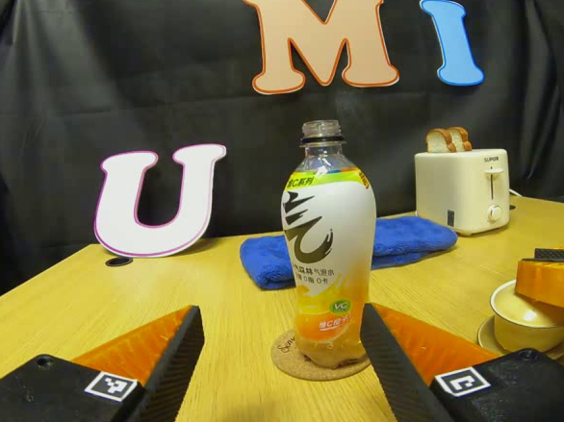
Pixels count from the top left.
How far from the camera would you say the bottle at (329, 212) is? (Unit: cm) 17.0 cm
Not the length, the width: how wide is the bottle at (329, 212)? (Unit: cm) 5.3 cm
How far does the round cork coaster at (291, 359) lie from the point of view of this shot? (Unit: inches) 8.2 in
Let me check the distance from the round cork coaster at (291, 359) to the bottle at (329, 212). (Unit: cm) 15.1 cm
